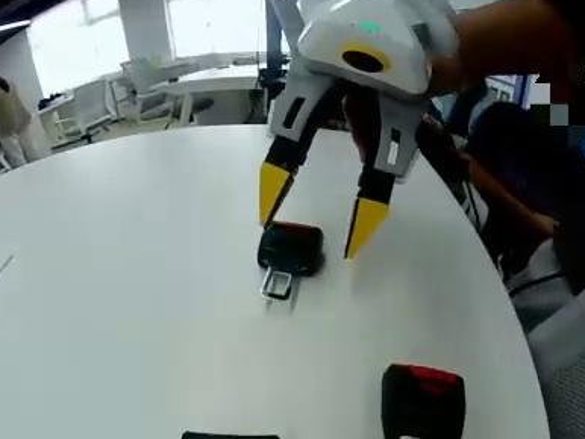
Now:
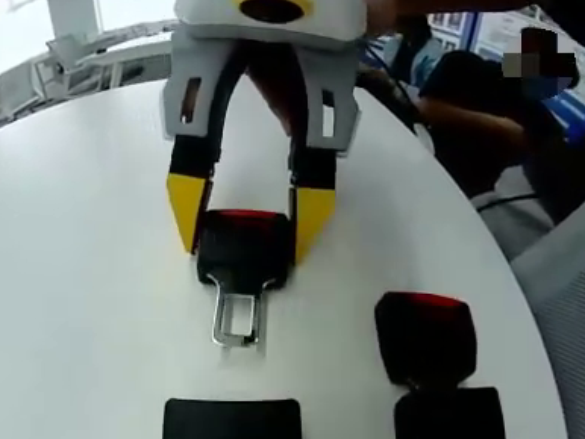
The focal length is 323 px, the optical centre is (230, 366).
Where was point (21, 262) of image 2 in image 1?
[91, 287]
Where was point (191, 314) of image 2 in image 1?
[230, 359]
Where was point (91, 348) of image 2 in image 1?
[144, 375]
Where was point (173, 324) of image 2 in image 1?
[214, 366]
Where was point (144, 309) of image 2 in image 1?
[192, 349]
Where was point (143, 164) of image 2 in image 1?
[206, 212]
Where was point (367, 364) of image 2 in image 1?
[370, 421]
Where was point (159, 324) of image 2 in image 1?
[203, 364]
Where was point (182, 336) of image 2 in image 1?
[220, 377]
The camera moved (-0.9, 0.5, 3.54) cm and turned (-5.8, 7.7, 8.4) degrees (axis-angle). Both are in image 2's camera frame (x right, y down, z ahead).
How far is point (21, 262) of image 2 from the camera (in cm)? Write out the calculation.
Match in image 1: (91, 287)
Lens distortion: too large to triangulate
Estimated depth ≈ 19.9 cm
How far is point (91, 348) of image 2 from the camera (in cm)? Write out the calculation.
Match in image 1: (144, 375)
Lens distortion: too large to triangulate
Estimated depth ≈ 16.6 cm
